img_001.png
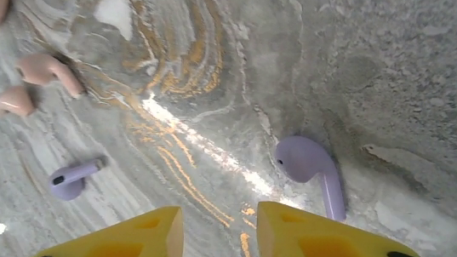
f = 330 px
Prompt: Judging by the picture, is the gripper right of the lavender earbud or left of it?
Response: Right.

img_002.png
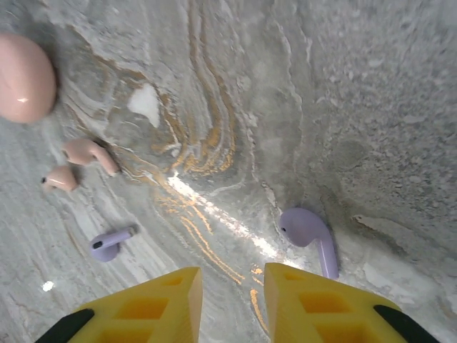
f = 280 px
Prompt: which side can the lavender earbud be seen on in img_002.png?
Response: Left.

